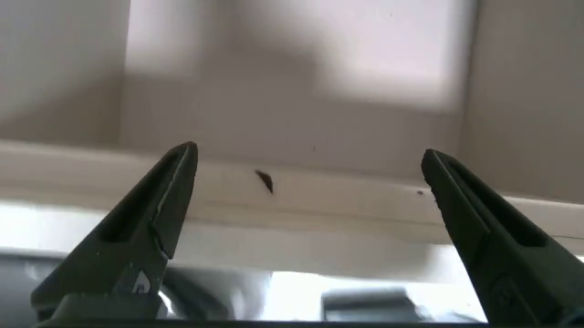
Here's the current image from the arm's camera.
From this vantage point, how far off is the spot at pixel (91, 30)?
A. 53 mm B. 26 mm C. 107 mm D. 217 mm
D

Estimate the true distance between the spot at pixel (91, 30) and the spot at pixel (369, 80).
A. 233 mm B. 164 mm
A

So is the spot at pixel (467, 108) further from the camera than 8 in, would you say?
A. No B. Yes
B

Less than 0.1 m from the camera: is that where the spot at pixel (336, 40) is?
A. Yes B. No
B

